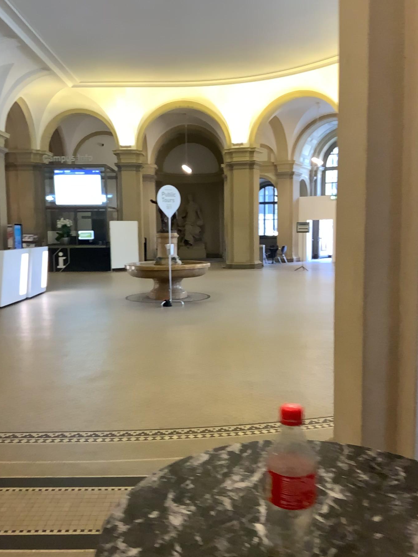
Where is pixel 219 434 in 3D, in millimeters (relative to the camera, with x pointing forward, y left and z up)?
(3824, -77, -1194)

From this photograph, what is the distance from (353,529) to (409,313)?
171 cm

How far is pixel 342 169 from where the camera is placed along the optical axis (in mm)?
2563

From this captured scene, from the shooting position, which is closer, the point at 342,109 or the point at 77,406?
the point at 342,109

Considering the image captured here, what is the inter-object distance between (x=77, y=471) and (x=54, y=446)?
49 centimetres

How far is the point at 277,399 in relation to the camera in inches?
175

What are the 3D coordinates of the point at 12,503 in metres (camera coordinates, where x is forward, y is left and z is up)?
(2.83, 1.11, -1.27)

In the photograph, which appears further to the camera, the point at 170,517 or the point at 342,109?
the point at 342,109

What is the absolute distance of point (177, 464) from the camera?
0.91 m

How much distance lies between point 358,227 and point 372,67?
0.75 meters

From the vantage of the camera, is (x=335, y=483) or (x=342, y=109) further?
(x=342, y=109)

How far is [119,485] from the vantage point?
9.89 feet

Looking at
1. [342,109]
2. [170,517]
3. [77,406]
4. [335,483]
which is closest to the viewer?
[170,517]

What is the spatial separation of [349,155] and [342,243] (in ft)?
1.50

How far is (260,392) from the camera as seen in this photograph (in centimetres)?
458

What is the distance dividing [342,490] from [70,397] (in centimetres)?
403

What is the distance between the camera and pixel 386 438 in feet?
8.16

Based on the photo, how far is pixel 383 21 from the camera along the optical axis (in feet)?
7.46

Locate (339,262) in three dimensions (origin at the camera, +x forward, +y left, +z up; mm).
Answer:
(2649, -699, 85)

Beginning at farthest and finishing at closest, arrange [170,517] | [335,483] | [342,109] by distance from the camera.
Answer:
[342,109] > [335,483] > [170,517]

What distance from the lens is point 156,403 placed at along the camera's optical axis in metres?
4.35

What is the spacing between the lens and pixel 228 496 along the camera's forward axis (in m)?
0.82

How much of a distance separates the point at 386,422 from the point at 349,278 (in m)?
0.74
